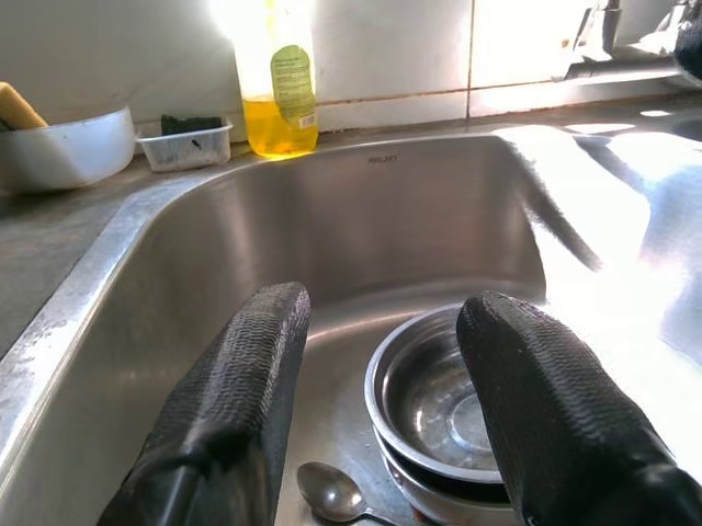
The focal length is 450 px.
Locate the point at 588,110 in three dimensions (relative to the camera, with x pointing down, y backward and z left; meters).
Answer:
(-0.173, -0.517, -0.272)

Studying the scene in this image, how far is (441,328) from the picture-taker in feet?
1.204

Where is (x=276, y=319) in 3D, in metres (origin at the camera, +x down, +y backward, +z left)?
(0.011, -0.078, 0.014)

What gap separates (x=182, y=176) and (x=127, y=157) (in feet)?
0.193

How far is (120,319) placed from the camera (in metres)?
0.232

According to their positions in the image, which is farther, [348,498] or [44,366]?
[348,498]

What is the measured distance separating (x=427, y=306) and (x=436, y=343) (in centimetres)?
13.5

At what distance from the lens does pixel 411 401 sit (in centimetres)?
33.7

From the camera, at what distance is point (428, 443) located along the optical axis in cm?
31.4

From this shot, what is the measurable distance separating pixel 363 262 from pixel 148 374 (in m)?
0.274

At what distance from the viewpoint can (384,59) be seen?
1.554 ft

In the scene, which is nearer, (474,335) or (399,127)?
(474,335)

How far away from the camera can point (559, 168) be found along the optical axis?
1.448ft

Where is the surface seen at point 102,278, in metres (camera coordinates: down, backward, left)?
(0.011, -0.237, 0.134)

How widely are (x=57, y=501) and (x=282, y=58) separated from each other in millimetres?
354

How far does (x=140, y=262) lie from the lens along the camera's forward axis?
0.274m

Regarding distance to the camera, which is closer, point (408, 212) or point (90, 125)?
point (90, 125)

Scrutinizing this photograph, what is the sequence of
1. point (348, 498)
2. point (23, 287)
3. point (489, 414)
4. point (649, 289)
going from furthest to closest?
1. point (649, 289)
2. point (348, 498)
3. point (23, 287)
4. point (489, 414)

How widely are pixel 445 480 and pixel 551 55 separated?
1.541 ft

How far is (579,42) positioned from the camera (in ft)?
1.302

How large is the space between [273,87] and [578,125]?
0.316 meters

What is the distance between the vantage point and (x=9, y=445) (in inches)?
5.52

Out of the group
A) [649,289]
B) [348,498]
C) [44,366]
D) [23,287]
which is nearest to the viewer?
[44,366]
